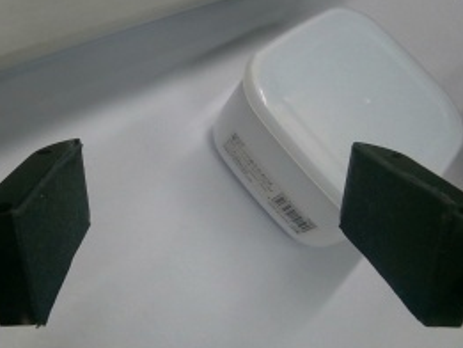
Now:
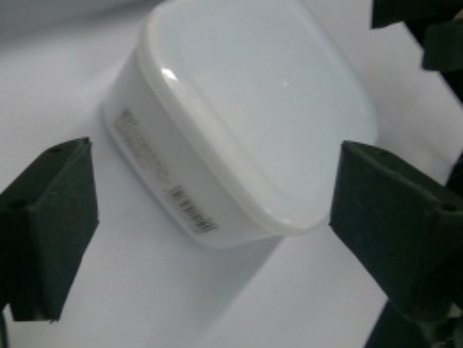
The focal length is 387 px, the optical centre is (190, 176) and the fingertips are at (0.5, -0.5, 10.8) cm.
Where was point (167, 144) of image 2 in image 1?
[270, 158]
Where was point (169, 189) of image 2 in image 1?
[272, 196]
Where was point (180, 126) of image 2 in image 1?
[280, 143]
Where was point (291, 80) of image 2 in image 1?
[374, 96]
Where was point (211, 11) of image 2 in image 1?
[300, 43]
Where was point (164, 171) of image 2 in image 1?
[268, 182]
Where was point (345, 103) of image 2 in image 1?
[428, 112]
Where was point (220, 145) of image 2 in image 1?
[315, 156]
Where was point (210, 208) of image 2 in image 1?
[308, 210]
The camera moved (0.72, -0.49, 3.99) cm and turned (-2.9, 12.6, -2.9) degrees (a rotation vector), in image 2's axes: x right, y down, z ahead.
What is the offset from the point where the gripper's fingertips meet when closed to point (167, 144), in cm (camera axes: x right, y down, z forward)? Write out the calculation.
Match in image 1: (270, 158)
Lens distortion: small
Without the rotation = (270, 158) rotated by (2.9, -12.6, 2.9) degrees = (185, 141)
Shift in x = 185 − 167 = 18 px
Pixels from centre = 185 − 190 = -5 px
Depth = (focal length × move right − pixels from centre × move ahead) ÷ shift = (387 × 0.72 − (-5) × 3.99) ÷ 18 = (278.64 − (-19.95)) ÷ 18 = 298.59 ÷ 18 = 16.6 cm
Right of the camera = (x − centre x) × depth ÷ focal length = (167 − 190) × 16.6 ÷ 387 = -1.0 cm
Down from the camera = (y − centre y) × depth ÷ focal length = (144 − 176) × 16.6 ÷ 387 = -1.4 cm
From the fingertips = (right, down, depth) − fingertips = (-1.0, -1.4, 16.6) − (0.5, -0.5, 10.8) = (-1.5, -0.9, 5.8) cm
Would closing now pinch that exact spot? no
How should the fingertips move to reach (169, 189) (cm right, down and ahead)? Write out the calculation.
Match in image 1: (272, 196)
Lens distortion: small
Without the rotation = (272, 196) rotated by (2.9, -12.6, 2.9) degrees = (185, 178)
Shift in x = 185 − 169 = 16 px
Pixels from centre = 185 − 190 = -5 px
Depth = (focal length × move right − pixels from centre × move ahead) ÷ shift = (387 × 0.72 − (-5) × 3.99) ÷ 16 = (278.64 − (-19.95)) ÷ 16 = 298.59 ÷ 16 = 18.7 cm
Right of the camera = (x − centre x) × depth ÷ focal length = (169 − 190) × 18.7 ÷ 387 = -1.0 cm
Down from the camera = (y − centre y) × depth ÷ focal length = (189 − 176) × 18.7 ÷ 387 = 0.6 cm
From the fingertips = (right, down, depth) − fingertips = (-1.0, 0.6, 18.7) − (0.5, -0.5, 10.8) = (-1.5, 1.1, 7.9) cm
Would closing now pinch that exact spot? no
